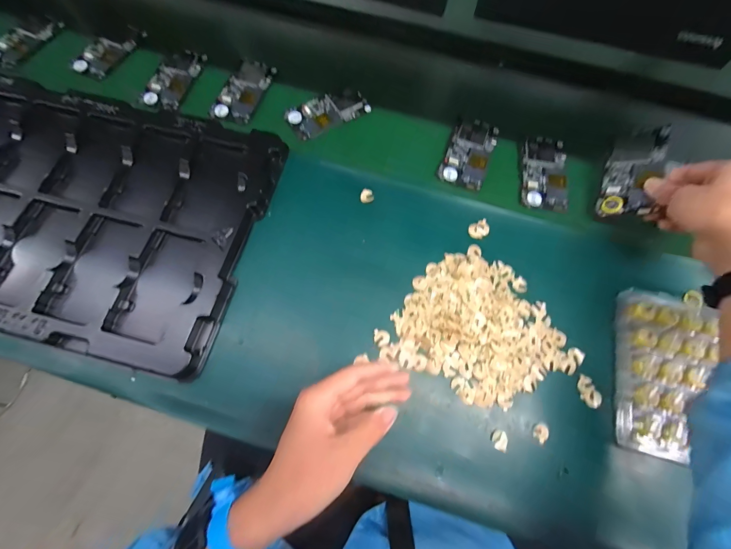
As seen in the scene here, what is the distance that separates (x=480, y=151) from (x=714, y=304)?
0.316m

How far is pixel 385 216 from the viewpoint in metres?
0.440

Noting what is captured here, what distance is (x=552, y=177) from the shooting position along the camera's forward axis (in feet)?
1.555

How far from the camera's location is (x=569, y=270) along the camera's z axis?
41.7cm

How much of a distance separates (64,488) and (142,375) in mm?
983

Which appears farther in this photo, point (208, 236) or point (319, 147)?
point (319, 147)

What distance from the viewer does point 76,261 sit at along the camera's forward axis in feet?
1.330

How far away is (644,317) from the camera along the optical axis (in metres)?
0.377

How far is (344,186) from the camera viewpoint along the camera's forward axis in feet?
1.489

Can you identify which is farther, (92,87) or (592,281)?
(92,87)

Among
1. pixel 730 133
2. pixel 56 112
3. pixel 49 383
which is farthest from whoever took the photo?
pixel 49 383

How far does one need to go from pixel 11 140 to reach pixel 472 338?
2.216ft

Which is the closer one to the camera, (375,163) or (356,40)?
(375,163)

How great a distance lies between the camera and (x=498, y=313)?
1.272ft

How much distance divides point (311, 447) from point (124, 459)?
42.78 inches

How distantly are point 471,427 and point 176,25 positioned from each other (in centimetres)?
87.4

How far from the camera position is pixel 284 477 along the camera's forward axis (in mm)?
258

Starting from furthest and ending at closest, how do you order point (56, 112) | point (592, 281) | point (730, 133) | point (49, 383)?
point (49, 383), point (730, 133), point (56, 112), point (592, 281)

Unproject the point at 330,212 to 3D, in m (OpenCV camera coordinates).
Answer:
(-0.046, -0.082, 0.436)

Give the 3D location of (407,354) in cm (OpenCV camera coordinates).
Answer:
(4.9, 9.2, 37.9)

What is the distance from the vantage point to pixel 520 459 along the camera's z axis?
346mm

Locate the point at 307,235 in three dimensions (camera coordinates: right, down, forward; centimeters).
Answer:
(-7.4, -4.9, 42.4)

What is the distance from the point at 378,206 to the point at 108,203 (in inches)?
13.73
